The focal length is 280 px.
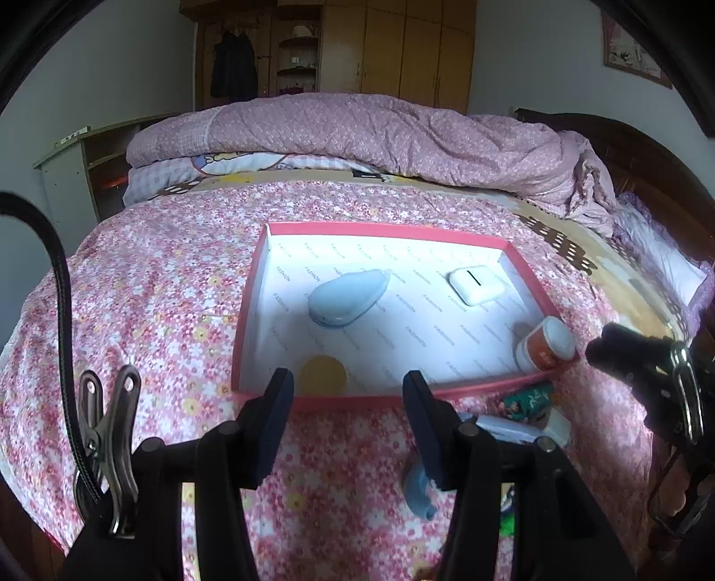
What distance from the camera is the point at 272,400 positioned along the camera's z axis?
0.315 feet

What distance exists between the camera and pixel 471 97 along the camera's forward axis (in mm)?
2063

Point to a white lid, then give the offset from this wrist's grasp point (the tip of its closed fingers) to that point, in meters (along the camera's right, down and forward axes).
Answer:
[558,338], offset (0.174, -0.008, 0.043)

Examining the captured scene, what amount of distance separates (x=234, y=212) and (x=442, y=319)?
0.309 meters

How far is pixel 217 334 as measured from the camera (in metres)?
0.198

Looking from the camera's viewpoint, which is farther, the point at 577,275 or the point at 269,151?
the point at 269,151

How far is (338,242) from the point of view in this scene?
271mm

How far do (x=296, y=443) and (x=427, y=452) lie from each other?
4.10 inches

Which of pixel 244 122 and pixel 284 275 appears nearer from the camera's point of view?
pixel 284 275

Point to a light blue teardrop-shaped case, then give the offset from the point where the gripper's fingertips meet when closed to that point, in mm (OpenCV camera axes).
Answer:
[346,294], offset (1, -44, 87)

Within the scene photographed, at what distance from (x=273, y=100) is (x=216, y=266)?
2.216 feet

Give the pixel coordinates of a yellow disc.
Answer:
[322, 375]

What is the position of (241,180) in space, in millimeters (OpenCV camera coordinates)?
(-244, -295, 561)

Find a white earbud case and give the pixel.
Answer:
(474, 279)

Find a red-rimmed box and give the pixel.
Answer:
(389, 230)

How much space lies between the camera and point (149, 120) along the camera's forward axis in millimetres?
994

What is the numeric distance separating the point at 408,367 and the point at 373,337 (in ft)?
0.118

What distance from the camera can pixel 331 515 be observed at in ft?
0.411

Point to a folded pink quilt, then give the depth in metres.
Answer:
(380, 133), 0.617 metres

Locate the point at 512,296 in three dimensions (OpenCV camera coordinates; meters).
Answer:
(0.185, -0.011, 0.264)

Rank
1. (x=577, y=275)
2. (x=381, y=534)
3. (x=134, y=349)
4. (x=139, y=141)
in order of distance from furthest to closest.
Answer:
(x=139, y=141)
(x=577, y=275)
(x=134, y=349)
(x=381, y=534)

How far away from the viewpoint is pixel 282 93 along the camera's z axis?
225.5 cm

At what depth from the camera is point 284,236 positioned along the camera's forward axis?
26.0 cm
